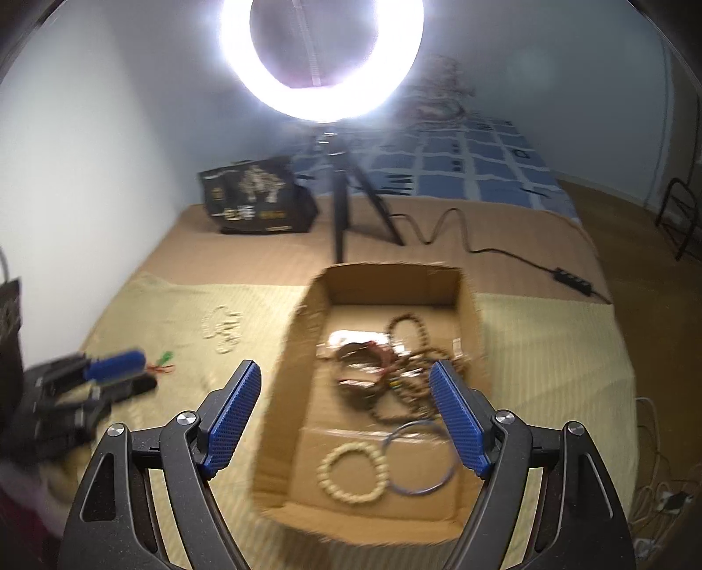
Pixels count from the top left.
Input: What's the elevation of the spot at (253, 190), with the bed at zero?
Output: Relative to the bed, the height of the spot at (253, 190) is 3.6 in.
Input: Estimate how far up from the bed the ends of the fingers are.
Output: The tool tip's height over the bed is 5.5 in.
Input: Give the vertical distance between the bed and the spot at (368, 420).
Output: Measured up from the bed, the spot at (368, 420) is at 0.0 in.
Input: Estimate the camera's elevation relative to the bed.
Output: The camera is 10.1 in above the bed.
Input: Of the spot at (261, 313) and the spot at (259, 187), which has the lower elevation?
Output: The one that's lower is the spot at (261, 313).
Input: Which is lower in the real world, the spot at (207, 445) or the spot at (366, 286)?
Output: Of the spot at (207, 445) and the spot at (366, 286), the spot at (366, 286) is lower.
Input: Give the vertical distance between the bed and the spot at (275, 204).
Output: Relative to the bed, the height of the spot at (275, 204) is 2.5 in.
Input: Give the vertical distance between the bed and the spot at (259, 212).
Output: Relative to the bed, the height of the spot at (259, 212) is 1.9 in.
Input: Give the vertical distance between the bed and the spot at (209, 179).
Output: The spot at (209, 179) is 5.1 in above the bed.
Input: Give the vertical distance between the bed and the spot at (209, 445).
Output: The spot at (209, 445) is 7.2 in above the bed.
